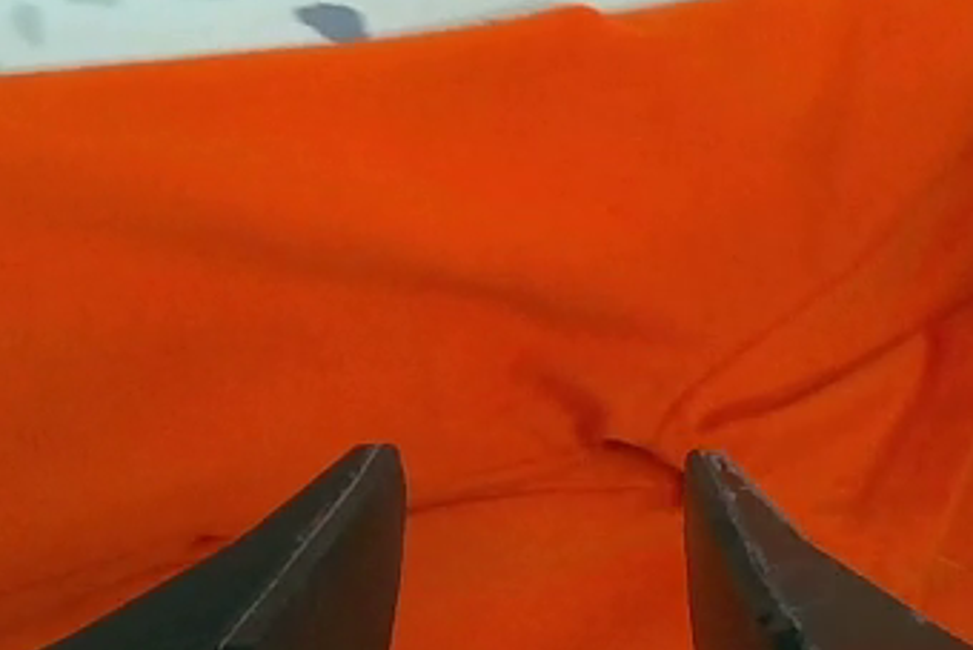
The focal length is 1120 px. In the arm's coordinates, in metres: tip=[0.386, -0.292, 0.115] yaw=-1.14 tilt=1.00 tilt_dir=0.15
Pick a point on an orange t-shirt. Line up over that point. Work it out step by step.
Orange t-shirt: pixel (15, 336)
Spot straight below the gripper: (372, 442)
Gap right in the image ≈ -0.069 m
Gap up in the image ≈ 0.021 m
Image right, in the arm's axes = (cos(yaw), sin(yaw)) = (cos(-1.14), sin(-1.14)) = (0.418, -0.909)
Image up, in the arm's axes = (-sin(yaw), cos(yaw)) = (0.909, 0.418)
Move = gap right × image right + gap up × image up = -0.069 × (0.418, -0.909) + 0.021 × (0.909, 0.418) = (-0.010, 0.071) m
Goal = tip + move = (0.386, -0.292) + (-0.010, 0.071) = (0.376, -0.221) m
Length of the move = √((-0.010)² + 0.071²) = 0.072 m
Lined up to begin with (within 0.02 m)? 0.072 ≥ 0.02, so no
